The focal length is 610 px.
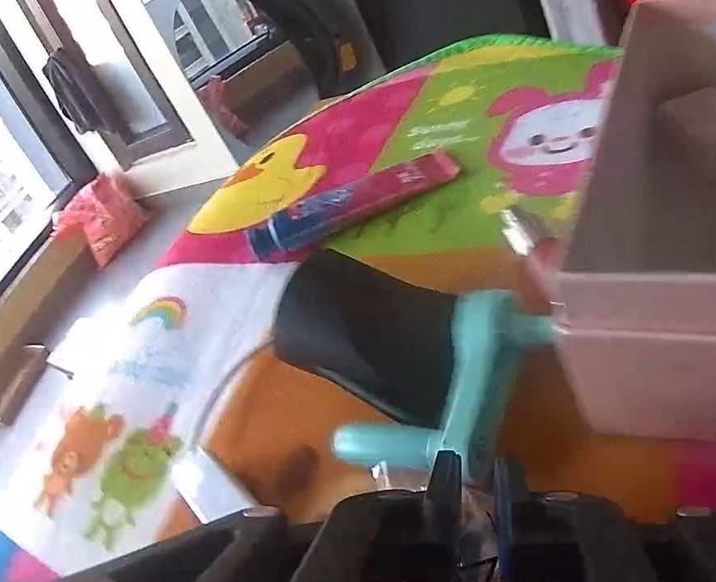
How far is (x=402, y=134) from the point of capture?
39.3cm

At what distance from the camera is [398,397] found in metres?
0.206

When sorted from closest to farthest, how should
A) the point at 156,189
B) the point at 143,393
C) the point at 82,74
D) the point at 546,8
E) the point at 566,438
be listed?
the point at 566,438 < the point at 143,393 < the point at 546,8 < the point at 82,74 < the point at 156,189

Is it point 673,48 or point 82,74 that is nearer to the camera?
point 673,48

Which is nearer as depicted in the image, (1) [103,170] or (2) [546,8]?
(2) [546,8]

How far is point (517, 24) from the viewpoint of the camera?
1.189m

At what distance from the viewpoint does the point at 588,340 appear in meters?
0.143

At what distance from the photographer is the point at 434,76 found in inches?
17.38

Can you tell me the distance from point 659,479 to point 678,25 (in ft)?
0.704

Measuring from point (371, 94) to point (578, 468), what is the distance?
37.1 cm

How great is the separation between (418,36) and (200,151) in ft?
3.068

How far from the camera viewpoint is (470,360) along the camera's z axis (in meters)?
0.172

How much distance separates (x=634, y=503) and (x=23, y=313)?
2176 millimetres

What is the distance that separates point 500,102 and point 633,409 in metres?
0.261

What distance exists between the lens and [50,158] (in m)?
2.175

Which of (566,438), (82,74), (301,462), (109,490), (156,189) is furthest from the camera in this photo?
(156,189)

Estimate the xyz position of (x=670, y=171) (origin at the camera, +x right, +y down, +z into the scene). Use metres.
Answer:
(0.136, -0.055, 0.241)

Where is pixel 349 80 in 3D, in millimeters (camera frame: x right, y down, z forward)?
(-34, -530, 1480)

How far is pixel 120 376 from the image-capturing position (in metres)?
0.333

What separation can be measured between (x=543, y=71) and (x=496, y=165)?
0.364 feet

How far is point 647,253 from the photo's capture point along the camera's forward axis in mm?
210

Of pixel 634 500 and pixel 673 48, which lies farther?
pixel 673 48

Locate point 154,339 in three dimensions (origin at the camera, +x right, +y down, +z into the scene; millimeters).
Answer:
(-120, 27, 344)
